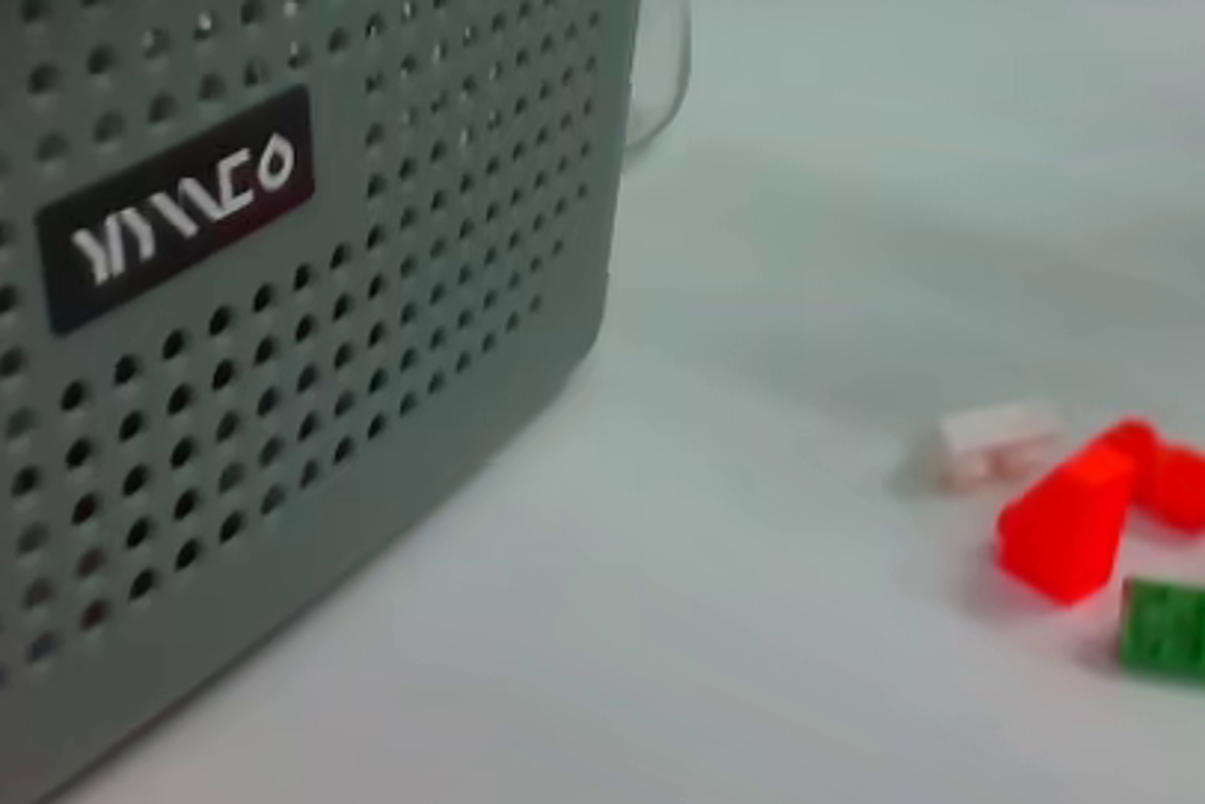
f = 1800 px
1. Should the red block at column 1058, row 535 go left or right if it is to be horizontally centred in this photo?
1. right
2. left
2.
2. The red block at column 1058, row 535 narrower than 1.5 cm?
1. No
2. Yes
1.
